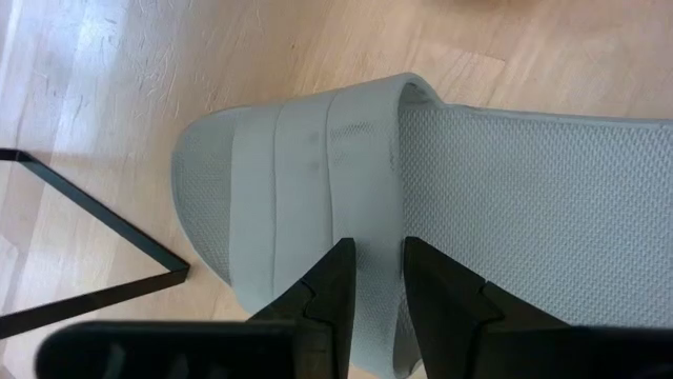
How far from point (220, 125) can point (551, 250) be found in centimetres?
15.4

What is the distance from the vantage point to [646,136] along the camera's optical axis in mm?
113

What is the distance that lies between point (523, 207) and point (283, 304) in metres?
0.101

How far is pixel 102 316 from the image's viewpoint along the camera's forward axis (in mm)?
252

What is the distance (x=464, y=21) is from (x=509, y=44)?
0.074 ft

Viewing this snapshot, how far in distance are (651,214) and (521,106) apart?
0.061 m

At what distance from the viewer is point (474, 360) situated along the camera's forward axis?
5.6cm

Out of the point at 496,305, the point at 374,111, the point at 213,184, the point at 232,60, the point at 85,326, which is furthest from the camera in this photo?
the point at 232,60

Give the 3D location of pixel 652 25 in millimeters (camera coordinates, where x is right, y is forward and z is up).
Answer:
(118, 127, 63)

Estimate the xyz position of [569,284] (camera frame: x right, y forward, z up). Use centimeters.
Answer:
(8.2, 12.1, -3.3)

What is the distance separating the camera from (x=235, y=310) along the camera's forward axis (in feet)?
0.672

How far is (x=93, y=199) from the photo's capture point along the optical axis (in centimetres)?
25.1

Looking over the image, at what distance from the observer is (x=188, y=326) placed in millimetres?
35

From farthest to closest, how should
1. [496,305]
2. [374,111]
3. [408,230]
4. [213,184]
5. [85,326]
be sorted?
[213,184] → [408,230] → [374,111] → [496,305] → [85,326]

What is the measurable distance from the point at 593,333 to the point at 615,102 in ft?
0.453

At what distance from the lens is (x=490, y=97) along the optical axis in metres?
0.149

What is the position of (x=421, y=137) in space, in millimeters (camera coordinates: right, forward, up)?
(32, 131, 21)

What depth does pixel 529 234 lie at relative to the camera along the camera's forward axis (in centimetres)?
12.4

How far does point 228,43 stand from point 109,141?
0.395 feet

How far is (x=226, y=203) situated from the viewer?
0.167 m

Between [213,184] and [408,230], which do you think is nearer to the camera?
[408,230]

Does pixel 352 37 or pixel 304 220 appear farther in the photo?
pixel 352 37
